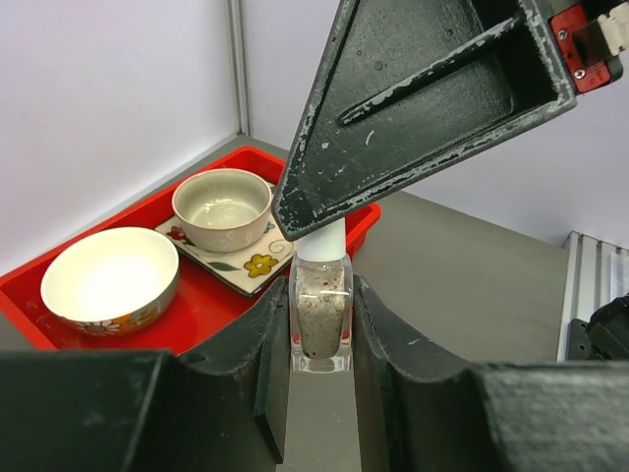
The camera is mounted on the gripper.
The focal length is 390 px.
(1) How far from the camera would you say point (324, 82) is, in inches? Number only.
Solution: 4.0
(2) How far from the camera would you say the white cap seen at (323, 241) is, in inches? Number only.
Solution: 4.8
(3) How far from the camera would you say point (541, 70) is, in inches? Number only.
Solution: 3.4
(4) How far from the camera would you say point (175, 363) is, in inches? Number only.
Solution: 1.6
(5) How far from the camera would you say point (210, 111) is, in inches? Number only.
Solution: 32.8
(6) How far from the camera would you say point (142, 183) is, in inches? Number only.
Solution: 29.3
